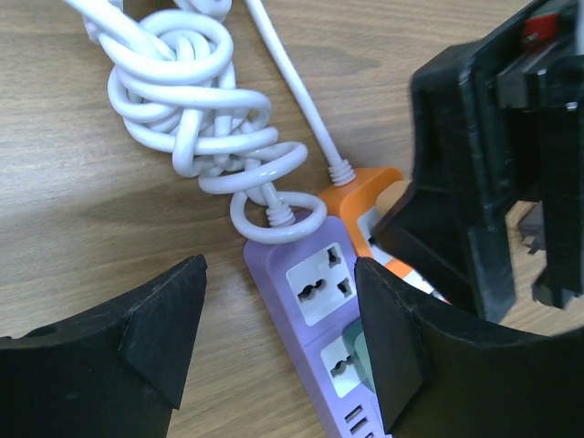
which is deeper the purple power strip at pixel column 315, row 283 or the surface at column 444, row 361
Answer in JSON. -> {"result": "purple power strip at pixel column 315, row 283"}
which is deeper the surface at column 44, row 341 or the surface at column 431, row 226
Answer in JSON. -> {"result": "surface at column 431, row 226"}
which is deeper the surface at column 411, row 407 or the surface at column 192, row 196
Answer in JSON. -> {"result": "surface at column 192, row 196"}
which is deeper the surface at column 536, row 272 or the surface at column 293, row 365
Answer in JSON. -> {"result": "surface at column 536, row 272"}
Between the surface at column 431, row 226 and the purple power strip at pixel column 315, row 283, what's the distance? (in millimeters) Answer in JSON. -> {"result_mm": 65}
